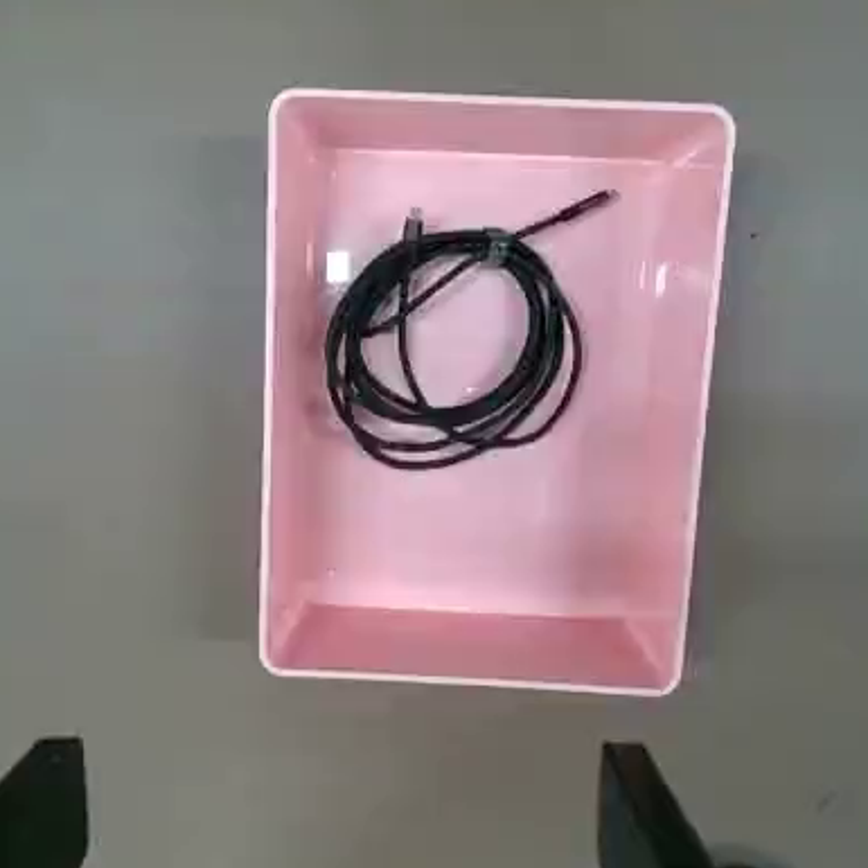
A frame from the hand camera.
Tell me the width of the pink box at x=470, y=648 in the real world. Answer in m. approximately 0.244 m
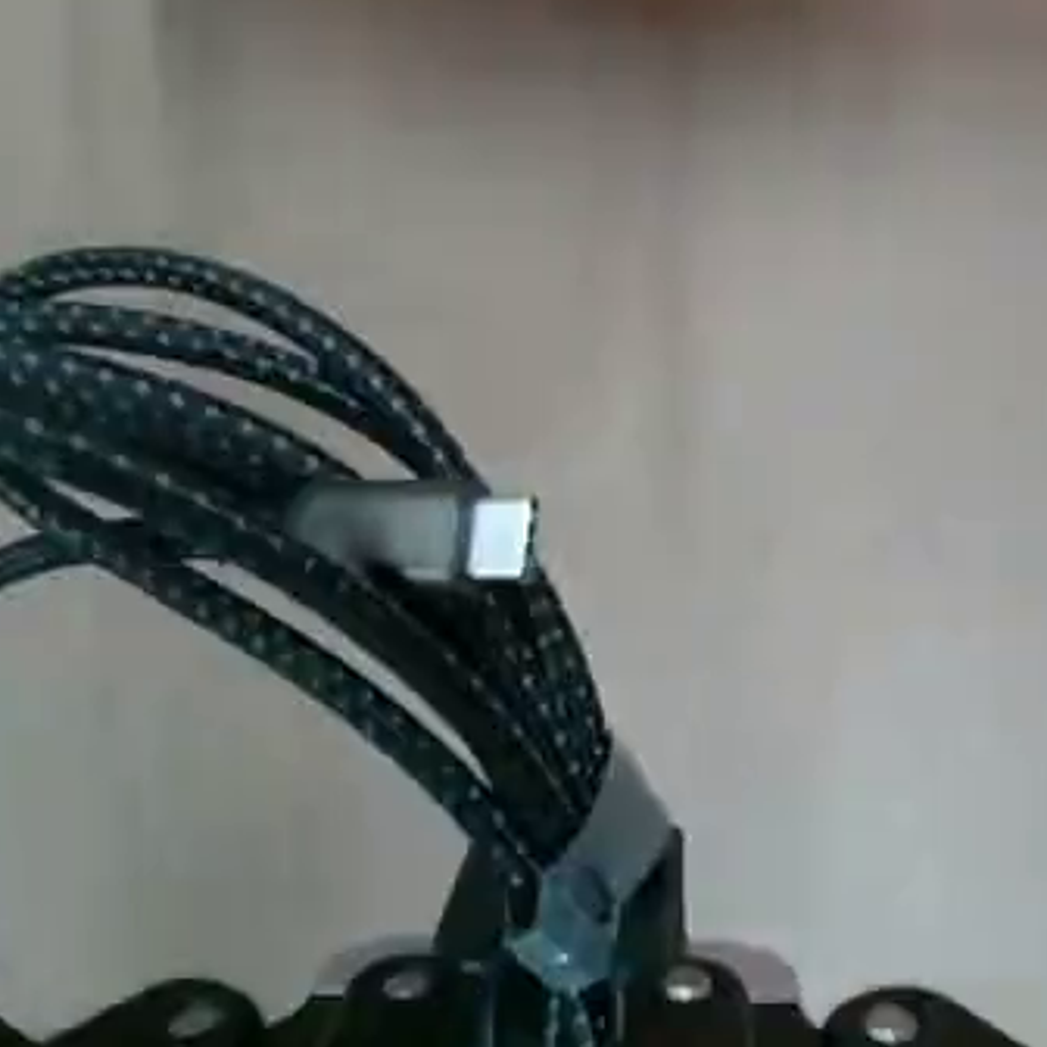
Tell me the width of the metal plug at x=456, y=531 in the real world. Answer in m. approximately 0.012 m
